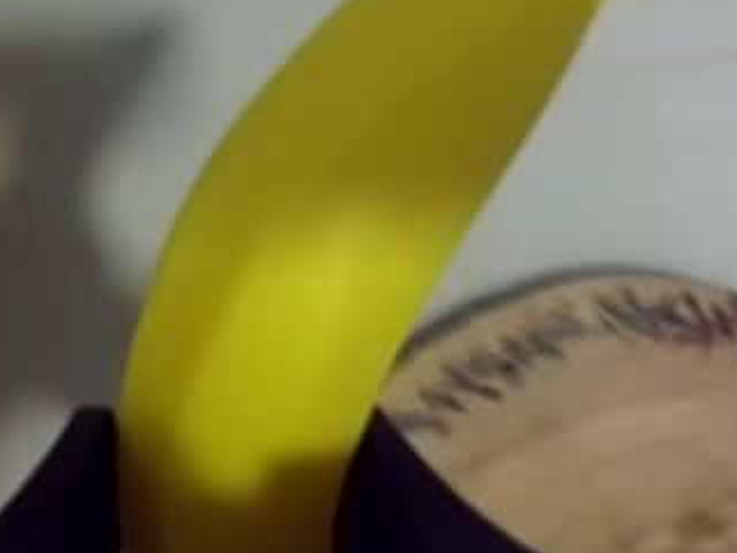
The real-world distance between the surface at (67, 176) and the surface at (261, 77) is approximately 3.3 inches.
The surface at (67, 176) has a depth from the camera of 12.7 inches.
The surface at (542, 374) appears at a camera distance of 13.8 inches.
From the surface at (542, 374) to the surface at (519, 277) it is 1.6 inches.
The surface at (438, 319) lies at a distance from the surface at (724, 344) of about 5.3 inches.
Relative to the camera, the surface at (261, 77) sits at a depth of 13.3 inches.
